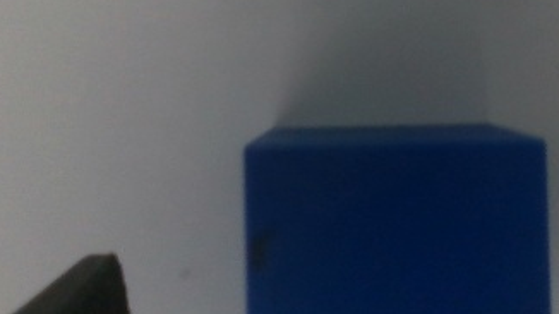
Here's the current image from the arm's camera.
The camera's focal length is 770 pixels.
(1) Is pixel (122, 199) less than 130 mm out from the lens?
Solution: Nope.
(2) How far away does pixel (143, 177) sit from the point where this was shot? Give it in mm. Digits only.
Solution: 189
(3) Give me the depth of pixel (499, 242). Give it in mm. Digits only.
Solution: 134
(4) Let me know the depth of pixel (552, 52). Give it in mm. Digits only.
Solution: 175
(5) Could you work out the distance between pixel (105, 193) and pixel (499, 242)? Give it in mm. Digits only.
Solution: 98
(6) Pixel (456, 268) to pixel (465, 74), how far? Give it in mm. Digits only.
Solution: 58
